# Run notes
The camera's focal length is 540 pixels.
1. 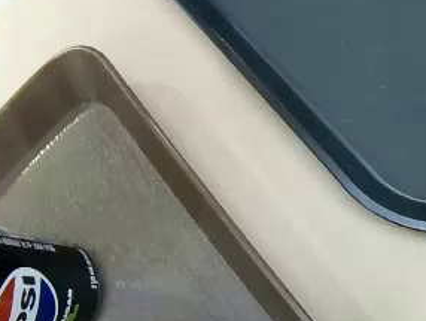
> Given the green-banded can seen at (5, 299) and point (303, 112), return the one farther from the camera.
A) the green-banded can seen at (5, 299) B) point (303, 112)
B)
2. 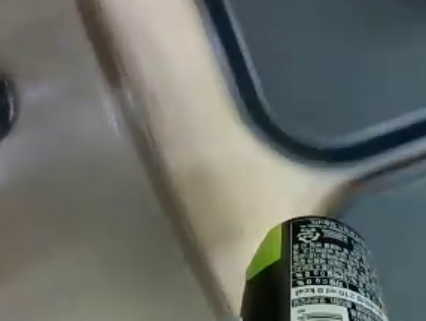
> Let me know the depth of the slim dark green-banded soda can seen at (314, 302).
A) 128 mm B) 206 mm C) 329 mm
A)
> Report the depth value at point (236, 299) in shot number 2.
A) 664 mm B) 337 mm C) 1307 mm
B)
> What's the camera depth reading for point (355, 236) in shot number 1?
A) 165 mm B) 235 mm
B)
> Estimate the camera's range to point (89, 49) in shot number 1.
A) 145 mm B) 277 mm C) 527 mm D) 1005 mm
B)
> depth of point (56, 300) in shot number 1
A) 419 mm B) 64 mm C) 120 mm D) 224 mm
D)
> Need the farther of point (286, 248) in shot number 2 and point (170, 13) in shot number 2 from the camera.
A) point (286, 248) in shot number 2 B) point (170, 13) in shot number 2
B)
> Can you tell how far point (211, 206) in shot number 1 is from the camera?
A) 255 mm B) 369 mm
A)
